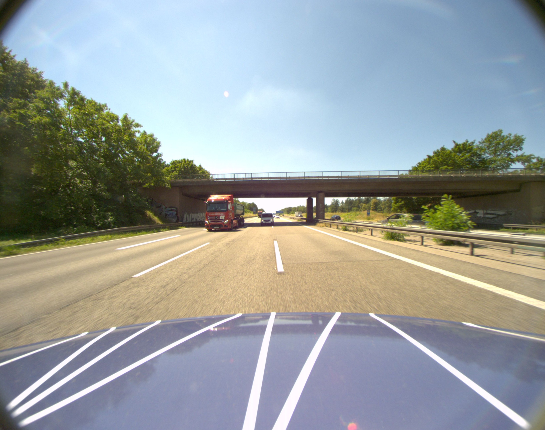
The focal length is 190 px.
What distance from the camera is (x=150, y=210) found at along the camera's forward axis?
23463 millimetres

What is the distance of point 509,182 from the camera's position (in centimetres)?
2483

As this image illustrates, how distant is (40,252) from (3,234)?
926cm

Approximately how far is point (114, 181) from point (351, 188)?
2844cm

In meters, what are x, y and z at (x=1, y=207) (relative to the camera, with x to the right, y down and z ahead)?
(-19.06, -0.65, 13.41)

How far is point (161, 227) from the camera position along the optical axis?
21004mm

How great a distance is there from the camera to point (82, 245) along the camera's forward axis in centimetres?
1158

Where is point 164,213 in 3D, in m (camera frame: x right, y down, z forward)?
(-16.46, -0.60, 28.88)

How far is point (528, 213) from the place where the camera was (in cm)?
2415

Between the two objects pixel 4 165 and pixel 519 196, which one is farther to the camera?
pixel 519 196

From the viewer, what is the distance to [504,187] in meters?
25.4

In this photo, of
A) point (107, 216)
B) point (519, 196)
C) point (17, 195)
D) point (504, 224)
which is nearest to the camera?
point (17, 195)

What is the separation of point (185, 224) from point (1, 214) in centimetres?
1517

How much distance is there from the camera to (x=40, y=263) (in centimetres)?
740

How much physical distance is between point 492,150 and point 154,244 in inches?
2330

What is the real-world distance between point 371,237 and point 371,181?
1557cm

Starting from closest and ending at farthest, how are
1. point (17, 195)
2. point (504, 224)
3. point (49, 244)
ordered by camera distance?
point (49, 244) < point (17, 195) < point (504, 224)

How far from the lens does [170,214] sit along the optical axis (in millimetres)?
28778

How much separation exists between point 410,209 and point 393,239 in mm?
51440

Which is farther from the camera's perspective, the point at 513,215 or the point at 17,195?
the point at 513,215

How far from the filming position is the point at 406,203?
48103 mm

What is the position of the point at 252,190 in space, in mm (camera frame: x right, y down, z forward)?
(-3097, -3886, 28498)

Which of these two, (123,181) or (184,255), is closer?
(184,255)
